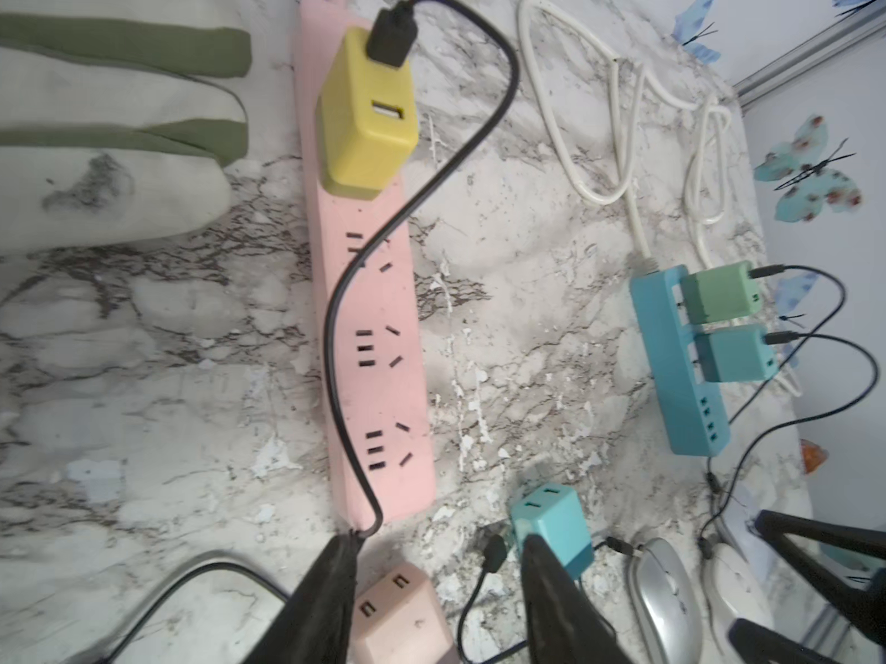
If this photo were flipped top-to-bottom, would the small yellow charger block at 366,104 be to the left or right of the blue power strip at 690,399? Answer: Left.
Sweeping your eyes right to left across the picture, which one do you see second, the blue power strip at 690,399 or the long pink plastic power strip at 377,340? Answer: The long pink plastic power strip.
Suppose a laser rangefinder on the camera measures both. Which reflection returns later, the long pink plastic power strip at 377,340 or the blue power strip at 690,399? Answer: The blue power strip.
